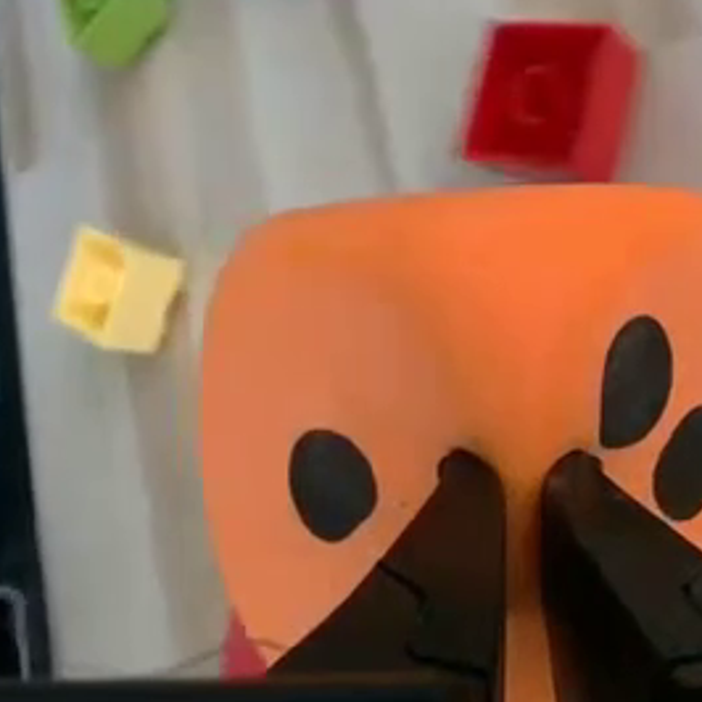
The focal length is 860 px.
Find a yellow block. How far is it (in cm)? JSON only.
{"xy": [120, 286], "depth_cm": 26.7}
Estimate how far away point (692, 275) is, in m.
0.12
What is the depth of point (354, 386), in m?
0.12
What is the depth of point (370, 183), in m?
0.24
